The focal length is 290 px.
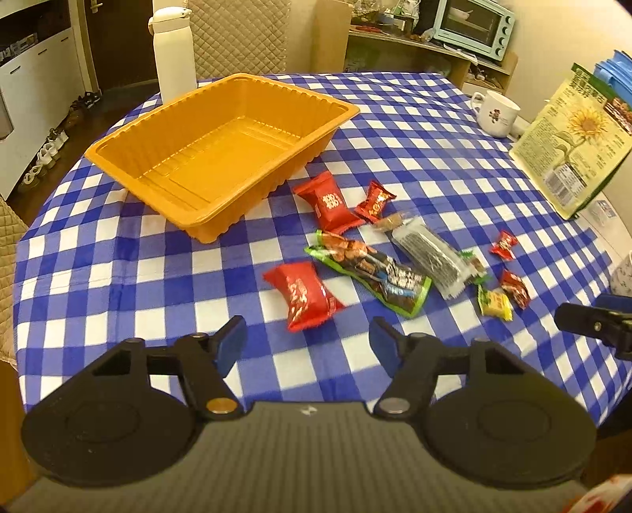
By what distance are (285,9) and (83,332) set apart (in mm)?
1247

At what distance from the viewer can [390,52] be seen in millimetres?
1236

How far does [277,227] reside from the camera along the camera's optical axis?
0.288 meters

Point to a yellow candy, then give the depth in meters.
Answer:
(496, 304), 0.241 meters

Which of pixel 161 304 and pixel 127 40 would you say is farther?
pixel 127 40

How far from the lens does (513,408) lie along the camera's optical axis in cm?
4.9

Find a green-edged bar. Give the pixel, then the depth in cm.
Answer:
(371, 272), 24.5 cm

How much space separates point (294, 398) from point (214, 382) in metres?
0.144

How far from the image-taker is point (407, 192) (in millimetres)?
339

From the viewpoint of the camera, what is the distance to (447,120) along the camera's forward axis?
505 mm

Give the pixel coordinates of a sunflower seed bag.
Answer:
(573, 142)

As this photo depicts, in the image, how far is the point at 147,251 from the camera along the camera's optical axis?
25.5 centimetres

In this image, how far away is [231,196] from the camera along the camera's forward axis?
212 mm

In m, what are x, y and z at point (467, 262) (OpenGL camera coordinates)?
(0.154, -0.012, -0.258)

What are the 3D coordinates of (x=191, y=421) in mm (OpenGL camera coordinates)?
(-25, -37, -52)

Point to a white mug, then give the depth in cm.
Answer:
(496, 113), 46.4 cm

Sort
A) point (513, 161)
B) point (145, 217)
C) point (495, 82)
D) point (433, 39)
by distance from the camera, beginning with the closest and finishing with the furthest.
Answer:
point (145, 217), point (513, 161), point (433, 39), point (495, 82)

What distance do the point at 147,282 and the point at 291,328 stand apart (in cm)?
14.0

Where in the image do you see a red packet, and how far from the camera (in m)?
(304,296), 0.210 m

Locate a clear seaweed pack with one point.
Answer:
[431, 253]

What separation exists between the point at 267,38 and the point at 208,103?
2.921ft

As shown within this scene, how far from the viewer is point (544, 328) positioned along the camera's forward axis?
0.768 feet

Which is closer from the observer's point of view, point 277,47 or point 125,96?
point 277,47
